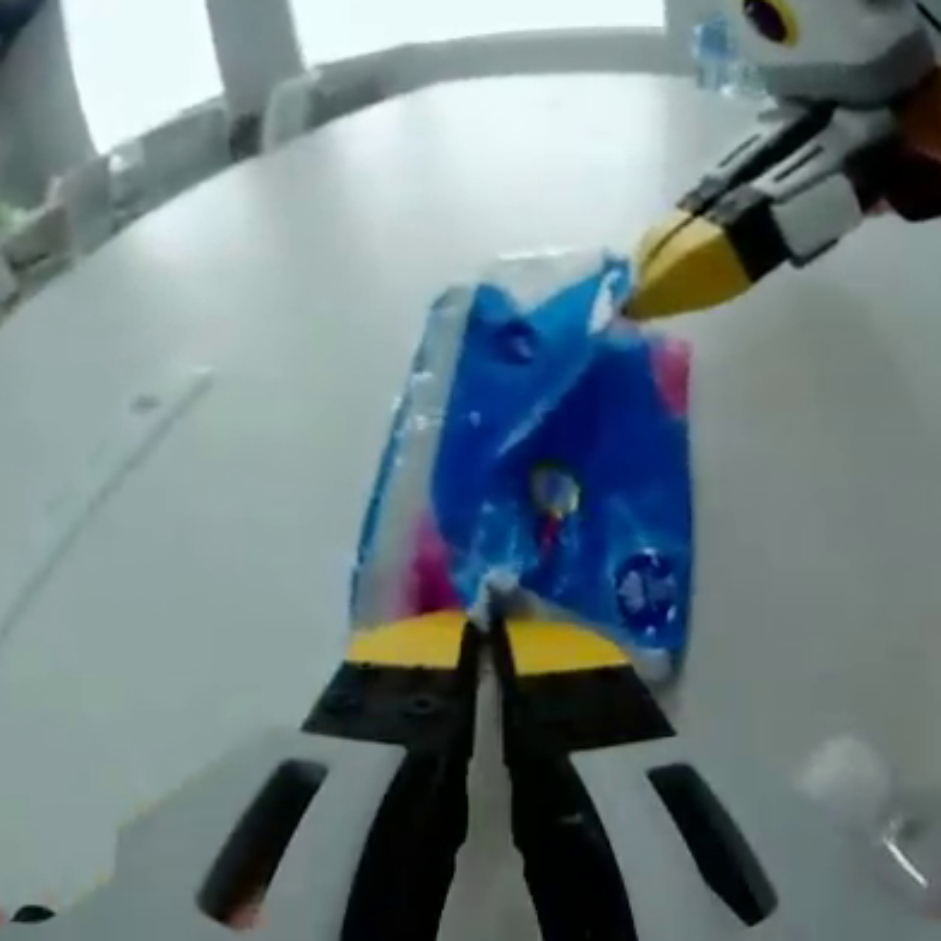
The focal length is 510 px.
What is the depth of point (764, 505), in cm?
16.4
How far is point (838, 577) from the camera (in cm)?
13.4
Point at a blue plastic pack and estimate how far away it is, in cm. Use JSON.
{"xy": [534, 476], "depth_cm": 14.0}
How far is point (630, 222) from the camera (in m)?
0.37
